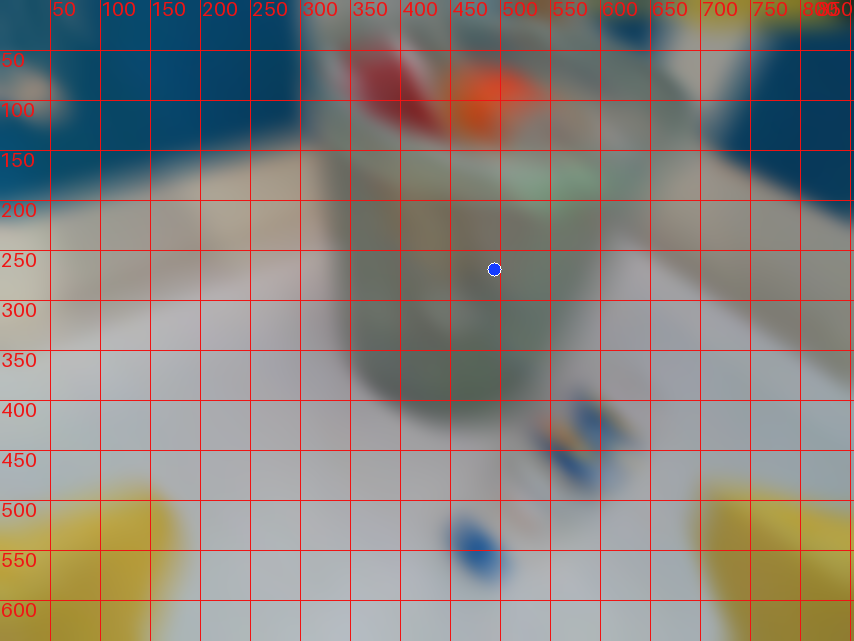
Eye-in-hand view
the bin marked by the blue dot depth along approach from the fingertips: 23.4 centimetres
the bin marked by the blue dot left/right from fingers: right 3.7 centimetres
